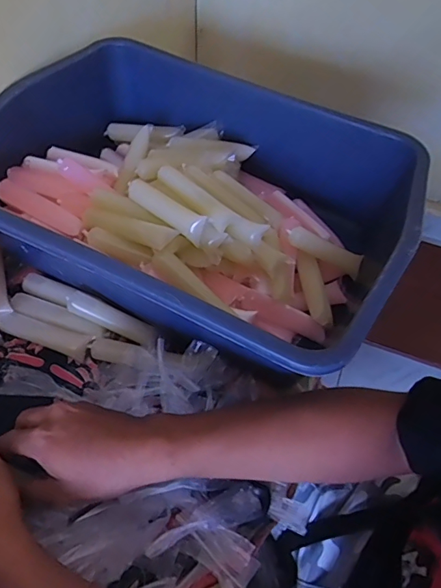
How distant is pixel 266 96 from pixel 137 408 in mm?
420

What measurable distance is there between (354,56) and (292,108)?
0.511 metres

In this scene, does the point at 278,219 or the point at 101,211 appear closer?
the point at 101,211

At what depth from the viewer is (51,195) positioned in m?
0.560

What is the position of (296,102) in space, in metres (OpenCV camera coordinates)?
(0.098, -0.245, 0.592)

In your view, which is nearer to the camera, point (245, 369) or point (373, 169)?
point (245, 369)

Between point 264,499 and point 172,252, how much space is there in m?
0.267

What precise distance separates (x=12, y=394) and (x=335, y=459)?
0.337 m

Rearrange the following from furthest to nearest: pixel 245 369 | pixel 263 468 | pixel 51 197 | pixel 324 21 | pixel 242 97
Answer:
pixel 324 21, pixel 242 97, pixel 51 197, pixel 245 369, pixel 263 468

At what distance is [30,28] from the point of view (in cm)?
57.6

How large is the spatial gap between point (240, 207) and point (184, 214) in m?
0.090

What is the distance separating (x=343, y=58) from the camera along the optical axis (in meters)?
1.001

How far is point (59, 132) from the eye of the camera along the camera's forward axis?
2.089 feet

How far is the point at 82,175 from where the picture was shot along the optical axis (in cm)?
55.1

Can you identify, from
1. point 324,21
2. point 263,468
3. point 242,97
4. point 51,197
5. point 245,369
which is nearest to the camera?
point 263,468

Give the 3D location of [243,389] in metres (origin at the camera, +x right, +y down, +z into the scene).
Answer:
(0.025, 0.105, 0.505)

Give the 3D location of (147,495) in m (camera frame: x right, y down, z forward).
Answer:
(-0.066, 0.183, 0.422)

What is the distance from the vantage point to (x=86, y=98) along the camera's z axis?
2.181 ft

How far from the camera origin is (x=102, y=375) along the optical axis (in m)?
0.515

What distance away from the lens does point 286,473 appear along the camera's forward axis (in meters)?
0.422

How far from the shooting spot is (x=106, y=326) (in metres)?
0.530

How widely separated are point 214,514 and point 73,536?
0.410ft

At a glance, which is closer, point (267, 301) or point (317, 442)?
point (317, 442)
